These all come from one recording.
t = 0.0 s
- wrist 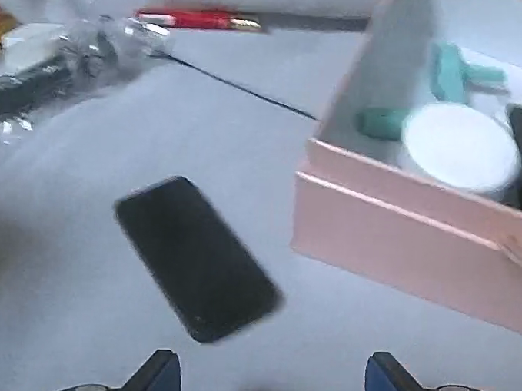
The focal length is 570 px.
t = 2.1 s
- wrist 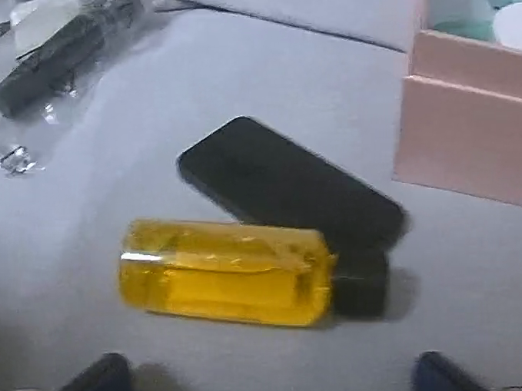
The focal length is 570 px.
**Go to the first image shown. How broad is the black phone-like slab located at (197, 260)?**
41 millimetres

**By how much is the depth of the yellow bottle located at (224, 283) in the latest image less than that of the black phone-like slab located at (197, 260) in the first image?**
78 millimetres

